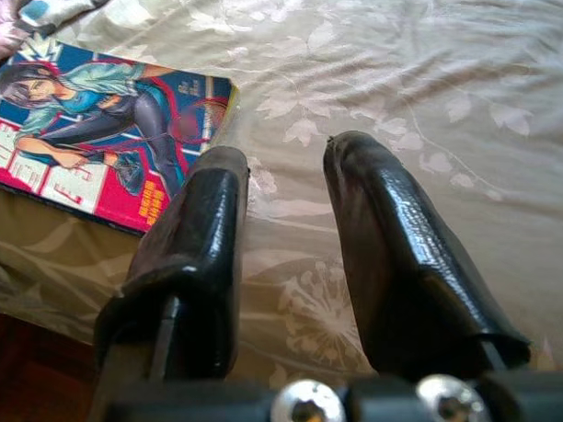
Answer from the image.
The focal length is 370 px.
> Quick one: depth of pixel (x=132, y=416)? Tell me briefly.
Measured from the camera, pixel (x=132, y=416) is 0.052 m away.
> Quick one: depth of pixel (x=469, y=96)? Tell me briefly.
Measured from the camera, pixel (x=469, y=96) is 0.331 m away.
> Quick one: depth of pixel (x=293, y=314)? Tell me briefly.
Measured from the camera, pixel (x=293, y=314) is 0.251 m away.
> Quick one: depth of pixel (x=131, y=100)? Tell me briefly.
Measured from the camera, pixel (x=131, y=100) is 0.310 m away.
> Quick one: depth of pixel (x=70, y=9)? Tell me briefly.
Measured from the camera, pixel (x=70, y=9) is 0.370 m away.
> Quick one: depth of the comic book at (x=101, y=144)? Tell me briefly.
Measured from the camera, the comic book at (x=101, y=144) is 0.288 m away.
